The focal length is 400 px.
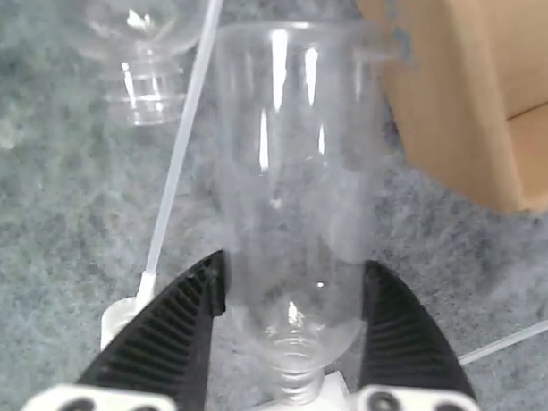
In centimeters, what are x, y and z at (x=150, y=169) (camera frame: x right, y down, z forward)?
(-4.1, -1.2, 13.6)

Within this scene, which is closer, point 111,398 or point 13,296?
point 111,398

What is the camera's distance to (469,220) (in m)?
0.147

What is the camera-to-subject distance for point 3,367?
15.2cm

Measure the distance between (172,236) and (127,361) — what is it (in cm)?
6.1

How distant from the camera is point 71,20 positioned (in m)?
0.124

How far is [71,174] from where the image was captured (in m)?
0.135

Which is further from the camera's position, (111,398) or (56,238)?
(56,238)

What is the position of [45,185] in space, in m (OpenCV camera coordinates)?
(-0.076, -0.007, 0.136)

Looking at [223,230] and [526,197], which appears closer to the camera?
[526,197]

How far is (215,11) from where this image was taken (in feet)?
0.412

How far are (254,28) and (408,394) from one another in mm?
109

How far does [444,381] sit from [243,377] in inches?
3.75

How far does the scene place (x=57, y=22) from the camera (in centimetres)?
12.4

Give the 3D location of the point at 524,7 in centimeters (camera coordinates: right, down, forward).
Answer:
(8.1, -6.4, 12.8)

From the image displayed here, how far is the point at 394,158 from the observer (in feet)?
0.462

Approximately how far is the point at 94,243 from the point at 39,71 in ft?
0.189

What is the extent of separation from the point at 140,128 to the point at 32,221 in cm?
4.9

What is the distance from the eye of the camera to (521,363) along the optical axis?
0.530 feet

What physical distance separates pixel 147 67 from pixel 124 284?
75mm

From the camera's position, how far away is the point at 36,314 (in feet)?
0.483
